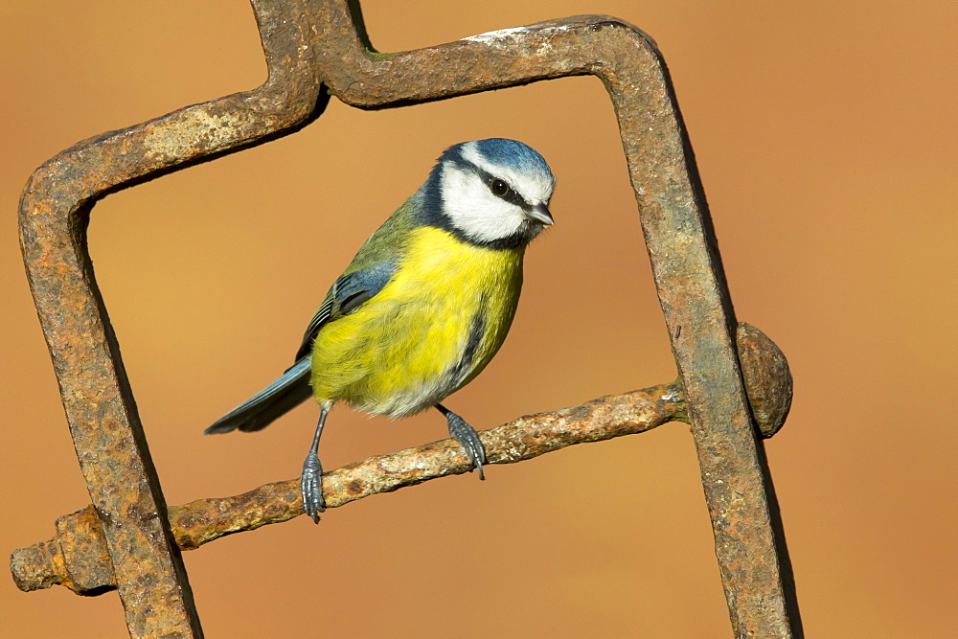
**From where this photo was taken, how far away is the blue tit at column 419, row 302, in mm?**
360 mm.

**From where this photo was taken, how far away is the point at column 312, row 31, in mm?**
256 mm.

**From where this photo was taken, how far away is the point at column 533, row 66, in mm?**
251 mm.

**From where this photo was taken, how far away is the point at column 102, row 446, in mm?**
260 mm.

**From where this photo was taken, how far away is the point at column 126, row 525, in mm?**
260 mm.

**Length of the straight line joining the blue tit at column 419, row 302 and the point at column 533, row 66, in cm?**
12.0 cm.

